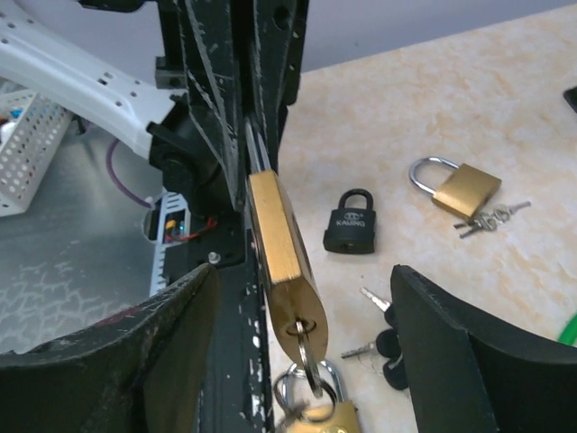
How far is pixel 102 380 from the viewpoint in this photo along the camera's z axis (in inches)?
2.59

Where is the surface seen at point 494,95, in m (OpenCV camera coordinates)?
(0.293, -0.172, 0.531)

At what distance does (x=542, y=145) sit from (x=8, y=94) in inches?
34.89

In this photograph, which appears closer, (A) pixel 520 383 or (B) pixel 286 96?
(A) pixel 520 383

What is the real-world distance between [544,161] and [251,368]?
16.15 inches

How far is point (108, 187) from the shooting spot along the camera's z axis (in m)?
0.604

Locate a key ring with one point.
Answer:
(301,336)

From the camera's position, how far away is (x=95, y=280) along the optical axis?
499 millimetres

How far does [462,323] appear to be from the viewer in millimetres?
86

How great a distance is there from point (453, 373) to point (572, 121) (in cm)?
53.0

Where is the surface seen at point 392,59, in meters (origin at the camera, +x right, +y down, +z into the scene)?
(0.174, -0.263, 0.639)

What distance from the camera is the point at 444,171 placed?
473 mm

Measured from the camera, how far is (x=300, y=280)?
104 mm

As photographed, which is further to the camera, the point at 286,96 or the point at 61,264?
the point at 61,264

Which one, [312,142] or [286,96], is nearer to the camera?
[286,96]

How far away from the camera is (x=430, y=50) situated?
627 mm

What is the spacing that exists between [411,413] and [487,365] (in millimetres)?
306

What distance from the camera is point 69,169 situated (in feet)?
2.146
